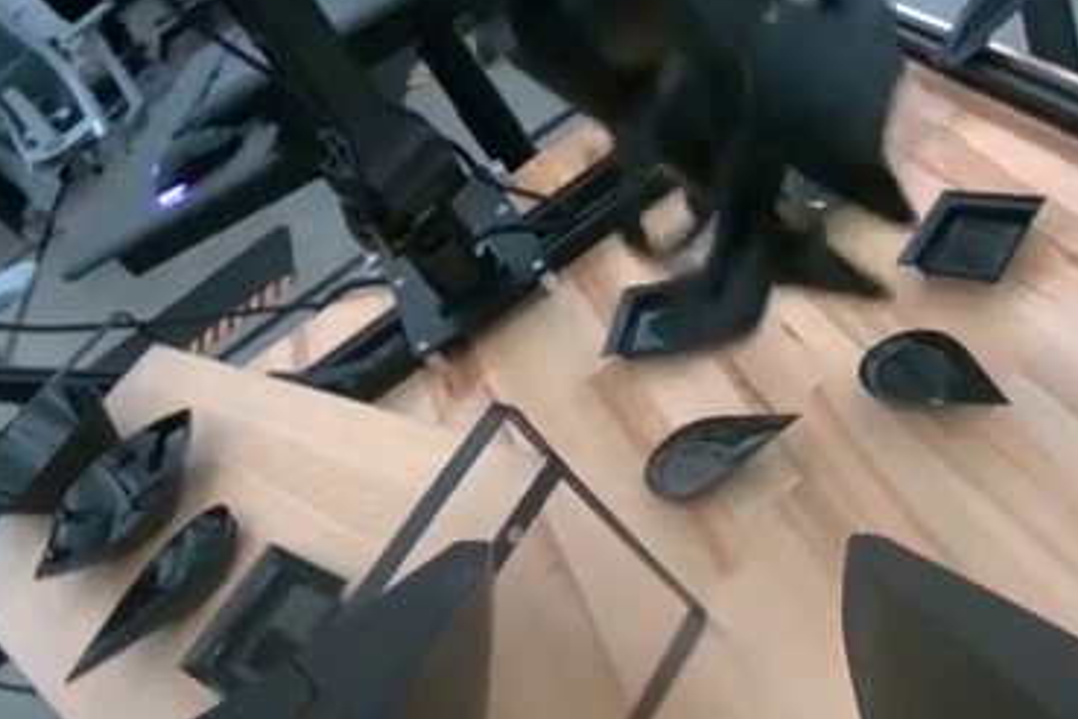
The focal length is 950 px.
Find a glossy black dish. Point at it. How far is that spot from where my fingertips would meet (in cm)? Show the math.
Where the fingertips would meet: at (677, 577), depth ≈ 10.9 cm
Glossy black dish: at (188, 571), depth ≈ 42.3 cm
Forward = object depth − fingertip depth = 42.3 − 10.9 = 31.4 cm
Right of the fingertips ≈ -18.9 cm
Down from the fingertips ≈ 5.1 cm
Distance = √(forward² + right² + down²) = √(31.4² + (-18.9)² + 5.1²) = 37.0 cm
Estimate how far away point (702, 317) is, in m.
0.383
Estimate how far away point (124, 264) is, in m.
1.148
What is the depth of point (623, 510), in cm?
54.6
